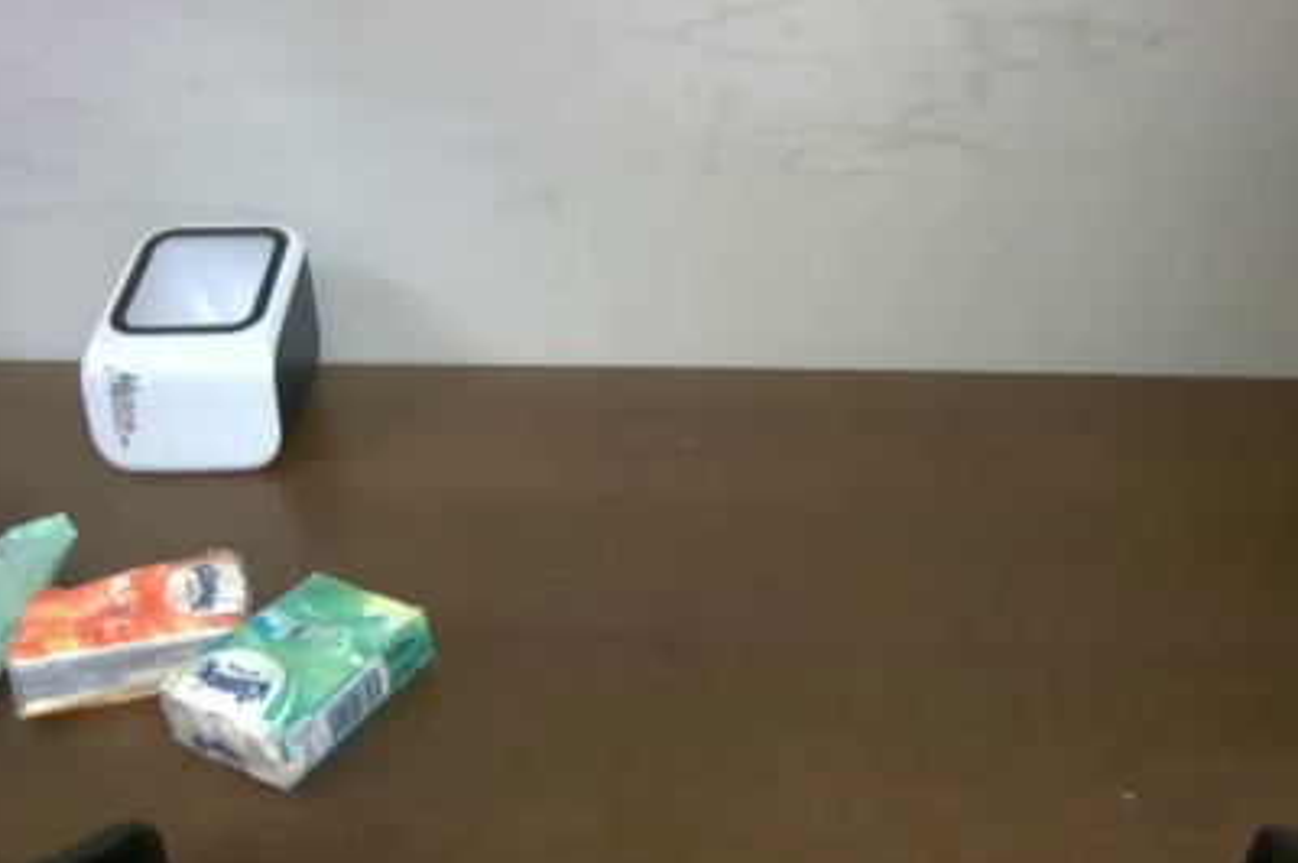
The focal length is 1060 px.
Operator: What is the longest measurement of the packet at x=287, y=682?
Robot: close to 73mm
Operator: Work out how far the packet at x=287, y=682 is from the camera's viewpoint.
Robot: Close to 332mm.
